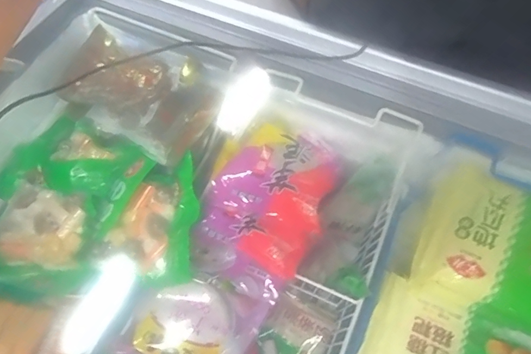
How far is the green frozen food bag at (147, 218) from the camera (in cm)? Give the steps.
Endpoints: (186, 153), (185, 282)
True span ≈ 18.4 cm
Span in pixels = √((186 - 185)² + (282 - 153)²) = 129 px
Focal length ≈ 400 px
Depth = focal length · true span / span in pixels = 400 · 18.4 / 129 = 57.1 cm
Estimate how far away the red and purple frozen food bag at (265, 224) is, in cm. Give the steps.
Endpoints: (307, 136), (236, 290)
True span ≈ 25.0 cm
Span in pixels = √((307 - 236)² + (290 - 136)²) = 170 px
Depth = focal length · true span / span in pixels = 400 · 25.0 / 170 = 58.8 cm
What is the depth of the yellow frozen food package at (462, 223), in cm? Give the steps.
Endpoints: (477, 161), (427, 285)
True span ≈ 17.3 cm
Span in pixels = √((477 - 427)² + (285 - 161)²) = 134 px
Depth = focal length · true span / span in pixels = 400 · 17.3 / 134 = 51.6 cm
